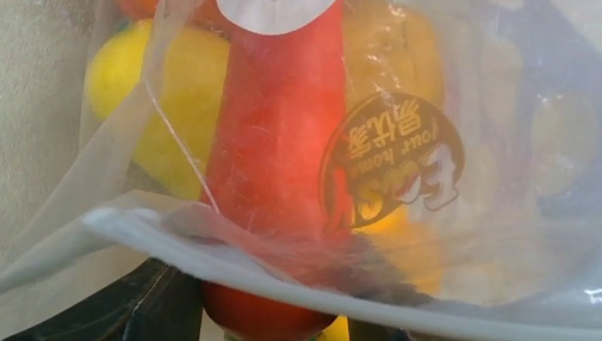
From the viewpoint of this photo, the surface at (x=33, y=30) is 20.1 centimeters away.
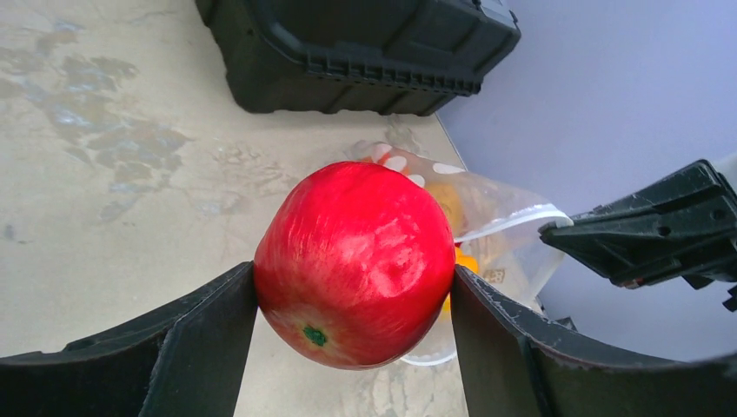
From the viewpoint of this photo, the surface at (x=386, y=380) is 40.4 centimeters away.
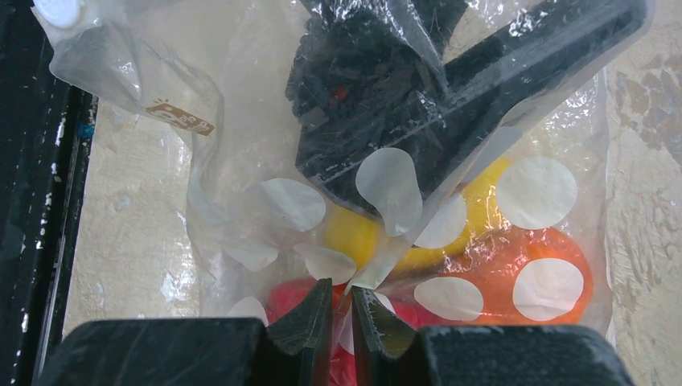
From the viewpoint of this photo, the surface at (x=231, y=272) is 20.9 centimeters away.
